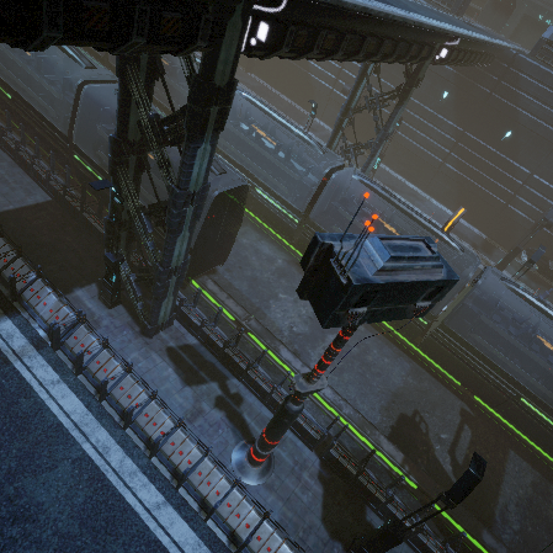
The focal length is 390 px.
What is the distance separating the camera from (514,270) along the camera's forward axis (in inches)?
1134

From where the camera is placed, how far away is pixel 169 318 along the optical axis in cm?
1516

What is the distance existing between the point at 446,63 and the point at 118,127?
1738cm

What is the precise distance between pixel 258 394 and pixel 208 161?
8.47 metres

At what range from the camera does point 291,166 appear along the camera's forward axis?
2050 centimetres

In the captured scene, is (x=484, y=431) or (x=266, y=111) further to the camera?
(x=266, y=111)

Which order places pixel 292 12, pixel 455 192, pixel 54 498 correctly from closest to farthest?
pixel 292 12 < pixel 54 498 < pixel 455 192

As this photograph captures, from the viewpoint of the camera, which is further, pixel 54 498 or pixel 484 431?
pixel 484 431

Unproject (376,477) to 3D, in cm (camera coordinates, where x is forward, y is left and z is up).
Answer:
(1408, -362, -713)

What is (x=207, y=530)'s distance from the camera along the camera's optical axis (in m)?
11.5

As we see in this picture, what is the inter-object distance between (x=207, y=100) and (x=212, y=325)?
29.9ft

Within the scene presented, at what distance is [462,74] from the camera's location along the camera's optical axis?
2807 cm

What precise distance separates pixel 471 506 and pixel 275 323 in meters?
11.1

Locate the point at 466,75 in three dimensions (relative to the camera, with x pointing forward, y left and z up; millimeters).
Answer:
(27841, -14267, 15077)

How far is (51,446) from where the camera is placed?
38.8ft

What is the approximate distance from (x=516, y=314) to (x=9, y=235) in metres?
22.0

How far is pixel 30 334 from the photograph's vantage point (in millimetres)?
13866

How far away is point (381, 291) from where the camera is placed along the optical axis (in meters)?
6.59

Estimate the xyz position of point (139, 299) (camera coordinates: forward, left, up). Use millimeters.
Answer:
(14778, 4861, -804)

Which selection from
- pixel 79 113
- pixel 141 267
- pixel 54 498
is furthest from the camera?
pixel 79 113

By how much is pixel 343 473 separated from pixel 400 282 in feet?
31.1

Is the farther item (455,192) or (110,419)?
(455,192)

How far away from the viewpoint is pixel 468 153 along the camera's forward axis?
29.8 metres
